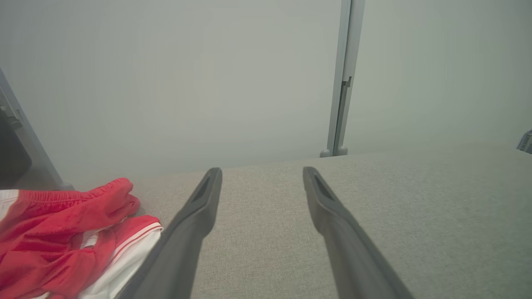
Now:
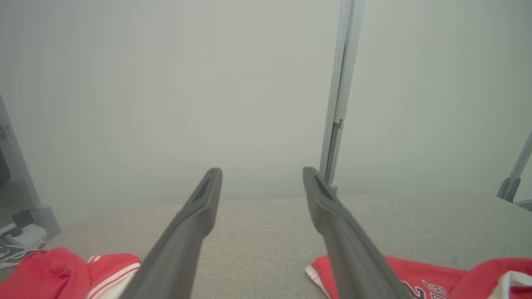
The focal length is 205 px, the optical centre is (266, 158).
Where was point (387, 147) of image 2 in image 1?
[400, 103]
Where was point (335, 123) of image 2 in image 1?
[344, 82]
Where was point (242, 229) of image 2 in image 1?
[253, 189]
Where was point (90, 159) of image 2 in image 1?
[102, 136]
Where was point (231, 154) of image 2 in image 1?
[238, 121]
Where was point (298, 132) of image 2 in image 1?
[305, 93]
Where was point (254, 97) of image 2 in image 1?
[257, 59]
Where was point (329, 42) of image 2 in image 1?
out of view
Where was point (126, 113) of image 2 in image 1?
[129, 86]
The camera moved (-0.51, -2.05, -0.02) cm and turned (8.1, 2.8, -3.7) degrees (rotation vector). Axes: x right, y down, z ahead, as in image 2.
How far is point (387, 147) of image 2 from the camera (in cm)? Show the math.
Same point in image 1: (400, 103)
Lens distortion: small
With the camera's turn undone = (400, 103) rotated by (-8.1, -2.8, 3.7) degrees = (385, 142)
Parallax in y = 142 - 147 = -5 px, too small to triangulate
Estimated depth ~ 79.8 cm
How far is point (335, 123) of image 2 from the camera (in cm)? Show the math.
Same point in image 1: (344, 82)
Lens distortion: small
With the camera's turn undone = (344, 82) rotated by (-8.1, -2.8, 3.7) degrees = (334, 119)
Parallax in y = 119 - 123 = -4 px, too small to triangulate
Estimated depth ~ 74.0 cm
